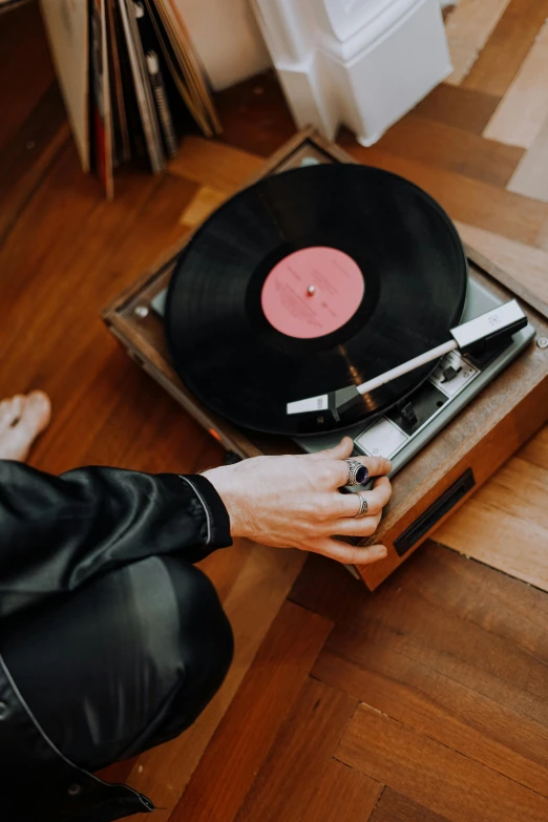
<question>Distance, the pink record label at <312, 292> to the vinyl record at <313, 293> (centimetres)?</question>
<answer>0.2</answer>
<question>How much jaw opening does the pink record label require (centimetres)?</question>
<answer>10.1</answer>
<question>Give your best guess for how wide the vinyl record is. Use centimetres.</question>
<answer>29.7</answer>
